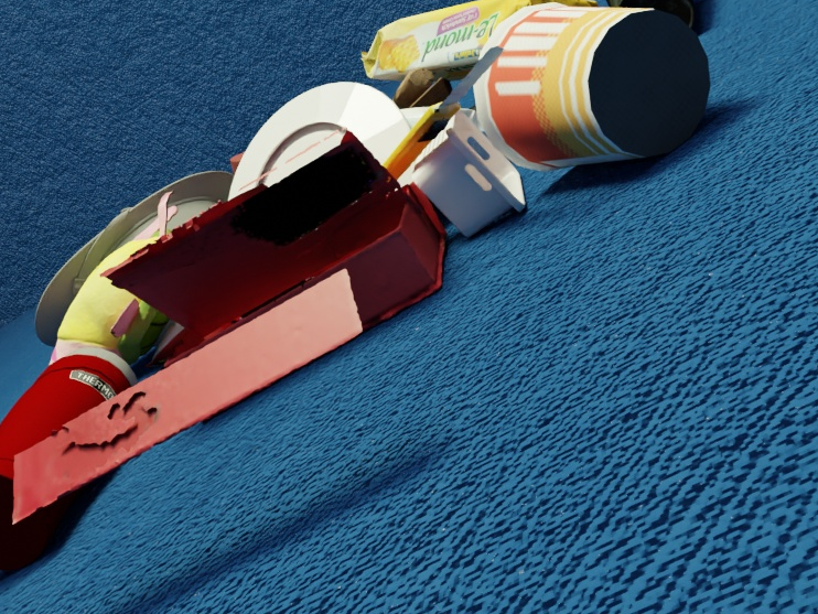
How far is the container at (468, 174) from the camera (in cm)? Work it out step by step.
Endpoints: (445, 126), (525, 209)
Physical span ≈ 9.0 cm
Span in the image = √((525 - 445)² + (209 - 126)²) = 115 px
Focal length ≈ 1010 px
Distance = focal length · physical span / span in the image = 1010 · 9.0 / 115 = 79.0 cm
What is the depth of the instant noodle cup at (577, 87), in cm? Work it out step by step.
Endpoints: (474, 87), (709, 87)
Physical span ≈ 16.3 cm
Span in the image = 709 - 474 = 235 px
Distance = focal length · physical span / span in the image = 1010 · 16.3 / 235 = 70.1 cm
